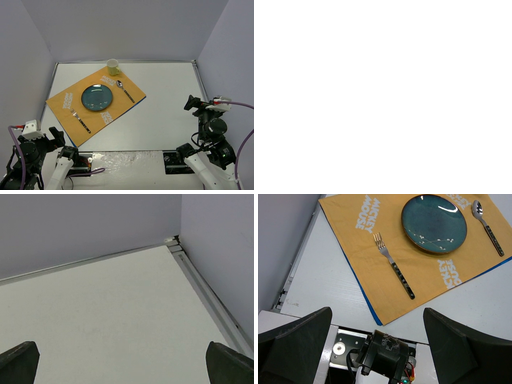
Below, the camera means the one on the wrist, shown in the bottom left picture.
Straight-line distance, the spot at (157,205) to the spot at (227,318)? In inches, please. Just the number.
13.6
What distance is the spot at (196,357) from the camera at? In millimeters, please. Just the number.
525
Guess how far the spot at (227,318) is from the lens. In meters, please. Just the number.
0.594
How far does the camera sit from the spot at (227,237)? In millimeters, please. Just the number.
570
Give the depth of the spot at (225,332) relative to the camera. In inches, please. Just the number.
22.2
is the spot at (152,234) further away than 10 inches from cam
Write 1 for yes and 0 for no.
1
